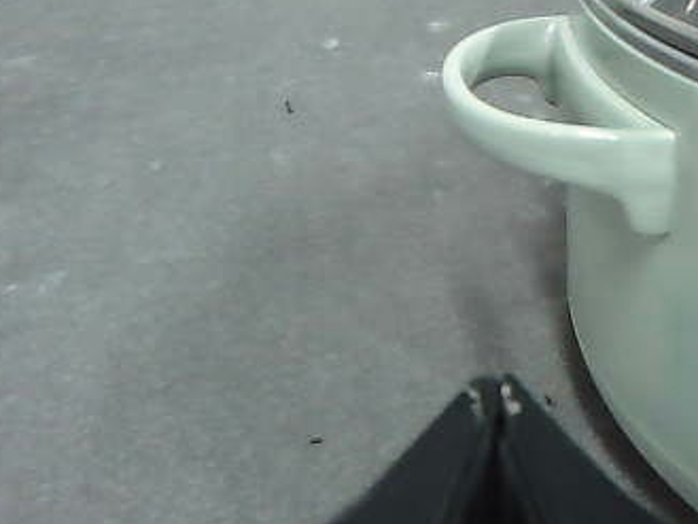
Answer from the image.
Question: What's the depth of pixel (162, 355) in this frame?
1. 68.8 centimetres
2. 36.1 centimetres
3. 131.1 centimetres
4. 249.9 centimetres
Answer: 2.

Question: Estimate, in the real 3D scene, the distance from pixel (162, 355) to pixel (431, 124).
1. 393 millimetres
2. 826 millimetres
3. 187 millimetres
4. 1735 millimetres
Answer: 3.

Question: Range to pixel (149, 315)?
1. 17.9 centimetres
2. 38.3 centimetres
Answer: 2.

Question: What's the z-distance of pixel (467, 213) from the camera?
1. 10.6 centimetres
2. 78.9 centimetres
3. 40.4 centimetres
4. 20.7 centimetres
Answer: 3.

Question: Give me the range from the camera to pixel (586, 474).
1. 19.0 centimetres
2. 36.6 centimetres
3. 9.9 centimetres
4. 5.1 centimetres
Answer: 3.

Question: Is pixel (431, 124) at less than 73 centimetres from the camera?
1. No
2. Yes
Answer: 2.

